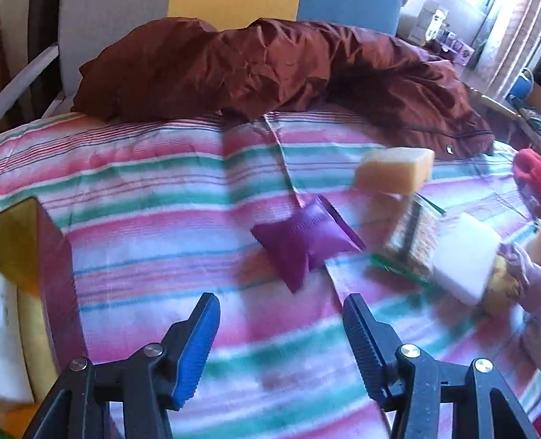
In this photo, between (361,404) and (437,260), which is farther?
(437,260)

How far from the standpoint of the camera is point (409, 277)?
194 mm

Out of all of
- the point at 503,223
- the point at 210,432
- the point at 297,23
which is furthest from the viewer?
the point at 503,223

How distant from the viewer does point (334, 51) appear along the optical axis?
264 mm

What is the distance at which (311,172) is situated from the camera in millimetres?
253

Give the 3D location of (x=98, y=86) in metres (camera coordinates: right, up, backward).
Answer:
(-0.203, 0.157, -0.239)

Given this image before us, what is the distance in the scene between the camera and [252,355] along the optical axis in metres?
0.155

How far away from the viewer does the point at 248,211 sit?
0.220 m

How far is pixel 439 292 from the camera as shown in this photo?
7.92 inches

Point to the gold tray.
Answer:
(33, 271)

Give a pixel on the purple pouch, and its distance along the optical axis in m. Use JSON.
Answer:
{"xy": [309, 241], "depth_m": 0.174}

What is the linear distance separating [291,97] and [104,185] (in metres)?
0.222

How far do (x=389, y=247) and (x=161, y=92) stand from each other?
9.79 inches

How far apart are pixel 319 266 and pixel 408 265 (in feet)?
0.245

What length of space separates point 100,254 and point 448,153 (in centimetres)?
43.8

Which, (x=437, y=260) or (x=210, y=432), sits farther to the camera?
(x=437, y=260)

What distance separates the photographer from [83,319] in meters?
0.142

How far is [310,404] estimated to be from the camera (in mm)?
137

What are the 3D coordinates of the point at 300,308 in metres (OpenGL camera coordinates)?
(0.021, -0.061, -0.175)
